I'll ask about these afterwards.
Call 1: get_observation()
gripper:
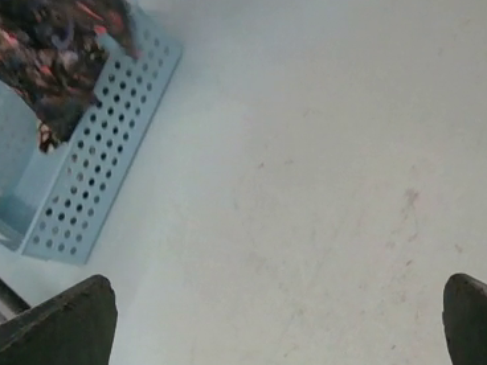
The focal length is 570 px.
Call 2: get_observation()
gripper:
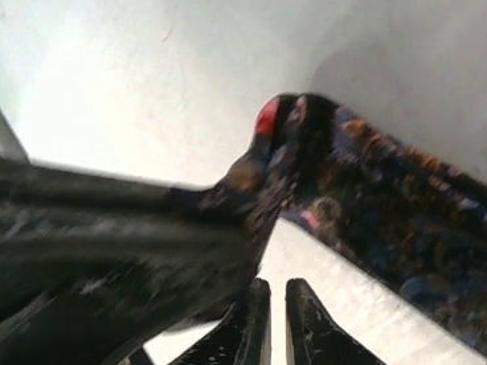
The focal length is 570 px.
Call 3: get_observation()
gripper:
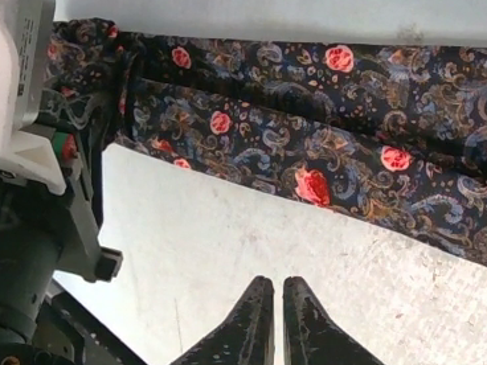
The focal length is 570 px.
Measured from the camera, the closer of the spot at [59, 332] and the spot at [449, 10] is the spot at [449, 10].
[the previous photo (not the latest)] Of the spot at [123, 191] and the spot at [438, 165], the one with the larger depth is the spot at [438, 165].
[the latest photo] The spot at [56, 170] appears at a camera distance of 7.0 in.
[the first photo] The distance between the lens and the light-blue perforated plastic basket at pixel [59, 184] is 22.7 in.
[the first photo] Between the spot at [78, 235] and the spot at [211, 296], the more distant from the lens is the spot at [78, 235].
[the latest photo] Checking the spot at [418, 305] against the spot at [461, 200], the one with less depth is the spot at [461, 200].
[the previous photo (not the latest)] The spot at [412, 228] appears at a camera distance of 5.2 in.
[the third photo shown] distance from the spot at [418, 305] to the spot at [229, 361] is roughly 6.5 in
